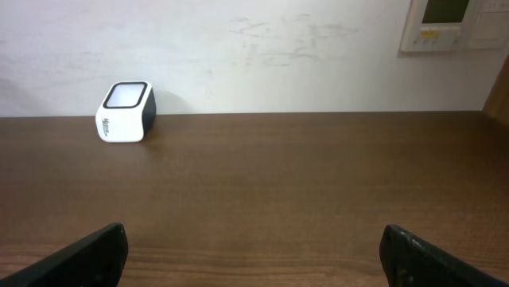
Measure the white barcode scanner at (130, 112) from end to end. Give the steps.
Real size ~ 11.5 cm
Opposite edges: (97, 112), (155, 112)
Size in the image = 155 - 97 = 58 px
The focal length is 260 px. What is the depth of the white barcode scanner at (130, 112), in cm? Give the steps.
Distance = focal length * real size / size in the image = 260 * 11.5 / 58 = 51.6 cm
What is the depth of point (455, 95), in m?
0.614
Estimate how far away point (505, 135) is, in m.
0.520
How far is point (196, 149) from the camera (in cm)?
48.6
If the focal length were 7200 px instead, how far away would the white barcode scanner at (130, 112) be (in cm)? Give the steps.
Distance = focal length * real size / size in the image = 7200 * 11.5 / 58 = 1427.6 cm
